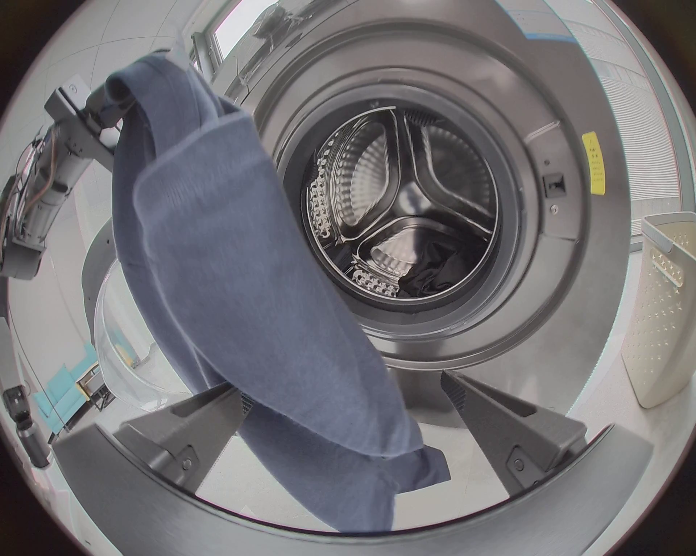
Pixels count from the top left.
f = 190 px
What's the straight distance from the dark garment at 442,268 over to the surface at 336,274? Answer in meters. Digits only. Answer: 0.19
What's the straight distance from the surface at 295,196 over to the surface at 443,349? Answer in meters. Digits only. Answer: 0.32
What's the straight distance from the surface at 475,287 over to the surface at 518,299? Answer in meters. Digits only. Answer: 0.05
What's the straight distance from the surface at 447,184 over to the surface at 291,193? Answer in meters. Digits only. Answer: 0.33
